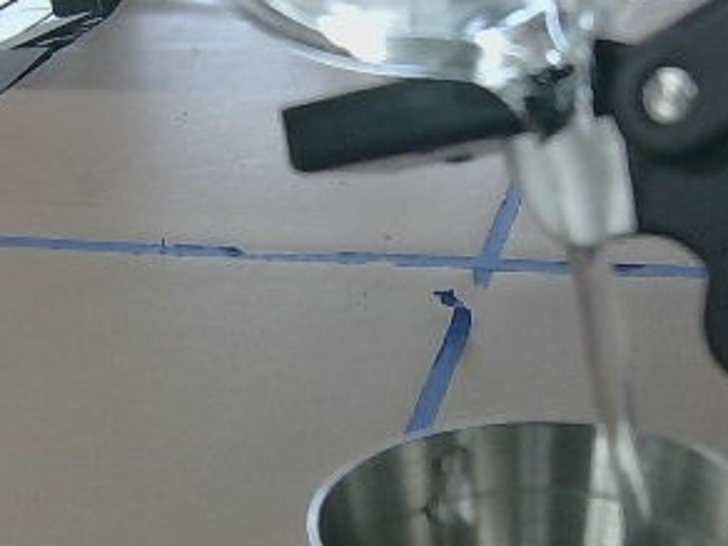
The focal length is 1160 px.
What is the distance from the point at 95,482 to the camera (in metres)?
0.47

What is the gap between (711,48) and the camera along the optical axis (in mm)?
105

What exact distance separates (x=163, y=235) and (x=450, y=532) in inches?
19.12

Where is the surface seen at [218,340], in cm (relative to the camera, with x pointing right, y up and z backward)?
(-6.7, -3.1, -54.2)

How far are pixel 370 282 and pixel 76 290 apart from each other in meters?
0.15

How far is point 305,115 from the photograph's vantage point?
13.2cm

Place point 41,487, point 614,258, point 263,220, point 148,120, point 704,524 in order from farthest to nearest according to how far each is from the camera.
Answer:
point 148,120
point 263,220
point 614,258
point 41,487
point 704,524

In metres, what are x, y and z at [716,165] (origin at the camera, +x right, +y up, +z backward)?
(0.034, 0.010, -0.109)

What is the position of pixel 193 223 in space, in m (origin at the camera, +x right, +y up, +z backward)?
(-0.093, 0.027, -0.646)

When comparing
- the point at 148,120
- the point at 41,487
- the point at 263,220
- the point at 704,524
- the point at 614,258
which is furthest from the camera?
the point at 148,120

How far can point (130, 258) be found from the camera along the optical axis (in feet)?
2.04

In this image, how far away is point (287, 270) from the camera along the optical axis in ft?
1.93

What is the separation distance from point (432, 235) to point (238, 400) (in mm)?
154

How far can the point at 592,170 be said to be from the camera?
0.386 feet

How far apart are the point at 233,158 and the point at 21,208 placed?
12.6 centimetres

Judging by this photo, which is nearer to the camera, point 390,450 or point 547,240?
point 390,450

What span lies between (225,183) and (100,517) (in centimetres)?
28.0

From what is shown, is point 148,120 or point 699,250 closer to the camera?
point 699,250

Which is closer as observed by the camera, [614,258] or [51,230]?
[614,258]

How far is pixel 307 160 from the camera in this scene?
133 mm

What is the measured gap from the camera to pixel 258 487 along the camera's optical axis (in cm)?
44.9

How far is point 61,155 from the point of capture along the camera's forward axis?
74.6cm

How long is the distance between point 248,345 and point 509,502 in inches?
14.46
